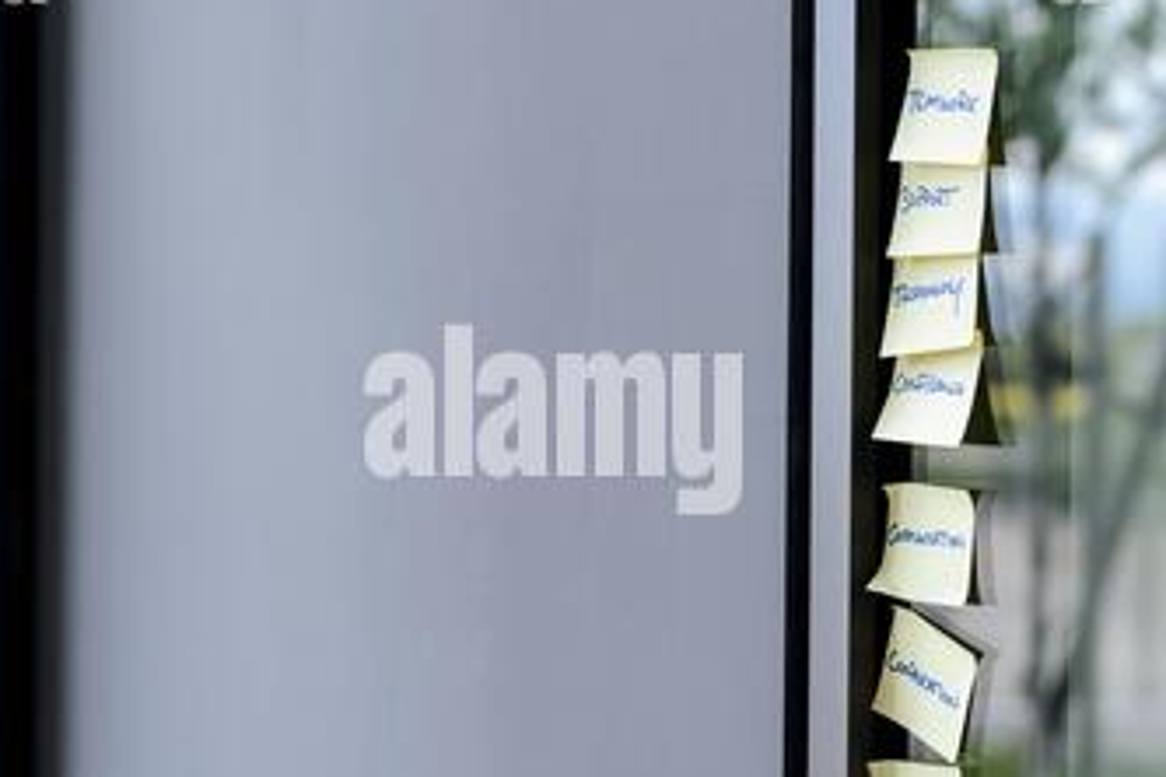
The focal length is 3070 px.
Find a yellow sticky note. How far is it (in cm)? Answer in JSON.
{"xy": [926, 684], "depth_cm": 187.7}
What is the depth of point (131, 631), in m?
2.14
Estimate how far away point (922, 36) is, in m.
1.89
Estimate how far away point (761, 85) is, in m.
1.90
